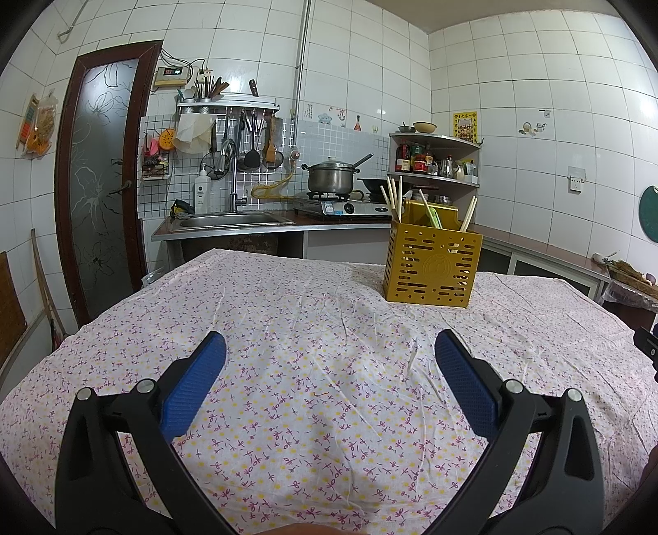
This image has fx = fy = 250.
Find the real distance, not the image one, between the spot at x=469, y=336 and the green utensil @ x=433, y=216. In millimeters, please.
Answer: 215 mm
Tell me how far into the scene the yellow utensil holder @ x=432, y=268 sits, measured from the camera. In millimeters, please.
Answer: 388 mm
Please report the distance between the lens and the flowered tablecloth @ x=288, y=329. In millimeters, please.
Answer: 306 mm
Identify the one closer to the camera: the spot at x=316, y=239 or the green utensil @ x=433, y=216.
Answer: the green utensil @ x=433, y=216
